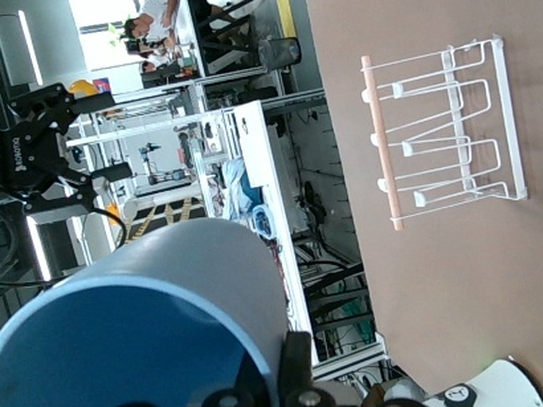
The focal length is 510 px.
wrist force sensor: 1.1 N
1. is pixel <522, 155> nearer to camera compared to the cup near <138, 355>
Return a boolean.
False
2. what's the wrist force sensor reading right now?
1.1 N
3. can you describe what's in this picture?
a big rounded container with a light blue inside fills the lower left, a white wire rack sits on a brown tabletop to the right, and behind them is a cluttered workspace with metal frames, cables, a black robot arm and a person near the top.
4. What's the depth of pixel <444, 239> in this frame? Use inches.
38.8
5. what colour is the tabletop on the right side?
brown
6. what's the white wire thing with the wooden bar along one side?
a wire rack
